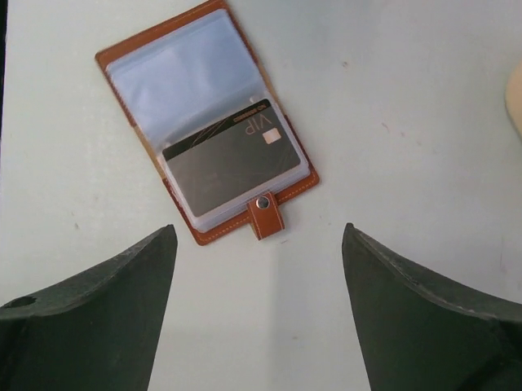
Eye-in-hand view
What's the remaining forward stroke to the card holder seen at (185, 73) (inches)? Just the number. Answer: 5.6
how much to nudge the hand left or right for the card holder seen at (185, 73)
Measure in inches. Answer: left 2.0
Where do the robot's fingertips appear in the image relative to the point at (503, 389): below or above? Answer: above
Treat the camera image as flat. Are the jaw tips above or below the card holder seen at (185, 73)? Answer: below
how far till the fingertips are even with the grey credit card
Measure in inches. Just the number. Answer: 3.9
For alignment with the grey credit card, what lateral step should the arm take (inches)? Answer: left 0.6
